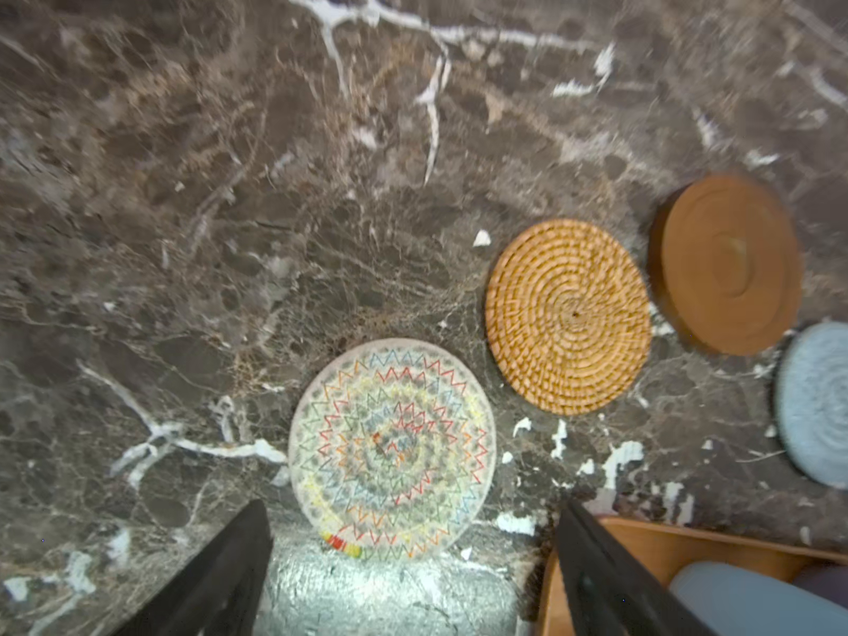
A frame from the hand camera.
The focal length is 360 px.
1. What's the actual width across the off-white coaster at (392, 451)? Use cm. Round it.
11 cm, roughly.
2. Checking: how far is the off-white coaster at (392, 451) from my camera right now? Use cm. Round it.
Close to 18 cm.
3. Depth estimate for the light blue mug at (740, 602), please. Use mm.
It's roughly 180 mm from the lens.
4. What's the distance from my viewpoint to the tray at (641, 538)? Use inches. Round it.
Somewhere near 8 in.
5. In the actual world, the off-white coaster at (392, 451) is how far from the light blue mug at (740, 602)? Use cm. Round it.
About 19 cm apart.
